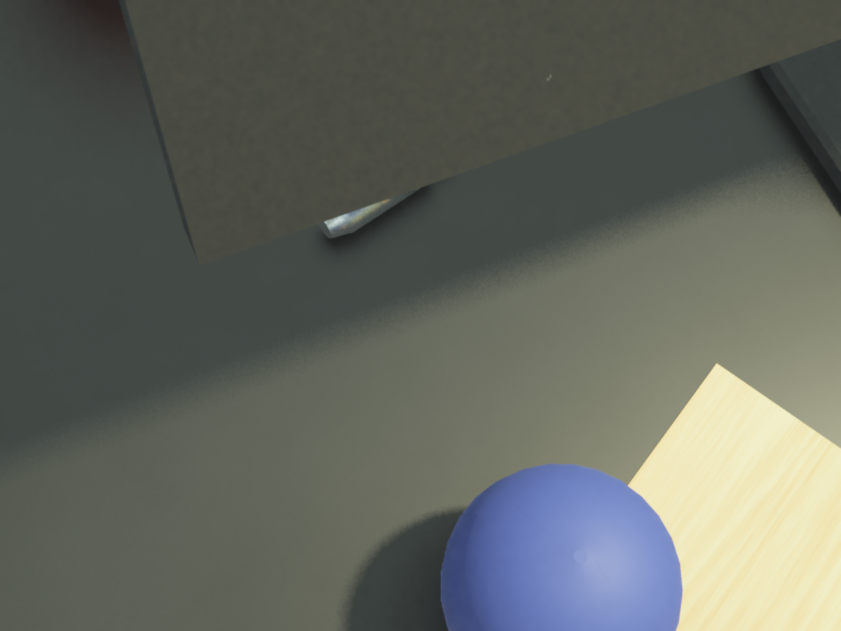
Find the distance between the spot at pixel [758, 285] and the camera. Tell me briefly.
Roughly 34.5 cm.
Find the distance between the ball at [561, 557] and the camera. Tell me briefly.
Roughly 25.1 cm.
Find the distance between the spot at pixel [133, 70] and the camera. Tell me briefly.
Roughly 36.8 cm.
